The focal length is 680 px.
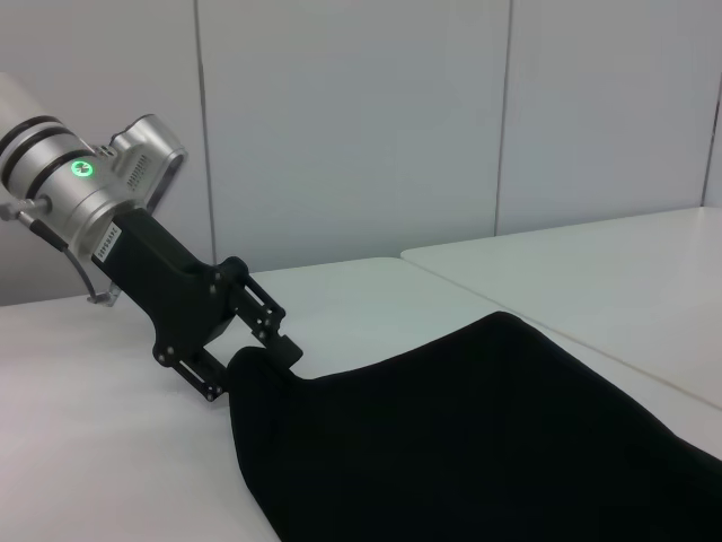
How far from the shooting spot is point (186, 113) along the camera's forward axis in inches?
30.74

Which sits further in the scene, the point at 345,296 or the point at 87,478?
the point at 345,296

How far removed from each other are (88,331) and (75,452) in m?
0.21

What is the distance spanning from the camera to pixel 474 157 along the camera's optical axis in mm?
940

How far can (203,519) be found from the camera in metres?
0.36

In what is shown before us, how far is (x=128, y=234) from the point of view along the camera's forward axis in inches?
17.67

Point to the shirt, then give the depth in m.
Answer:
[485, 428], 0.445 m

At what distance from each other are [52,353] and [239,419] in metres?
0.22

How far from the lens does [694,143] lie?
1.09 meters

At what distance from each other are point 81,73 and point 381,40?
346mm

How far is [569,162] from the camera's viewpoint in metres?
1.00

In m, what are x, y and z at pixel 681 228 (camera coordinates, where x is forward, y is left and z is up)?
(1.000, -0.455, 0.064)

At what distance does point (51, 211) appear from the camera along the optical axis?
45.4 centimetres

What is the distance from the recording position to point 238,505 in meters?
0.38

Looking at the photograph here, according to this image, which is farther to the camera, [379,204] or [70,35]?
[379,204]

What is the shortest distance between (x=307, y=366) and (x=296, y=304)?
152mm

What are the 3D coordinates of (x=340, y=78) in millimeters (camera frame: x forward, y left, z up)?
(835, 34, 237)

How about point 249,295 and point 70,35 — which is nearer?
point 249,295

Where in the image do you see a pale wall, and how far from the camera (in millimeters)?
(337, 124), 851 millimeters
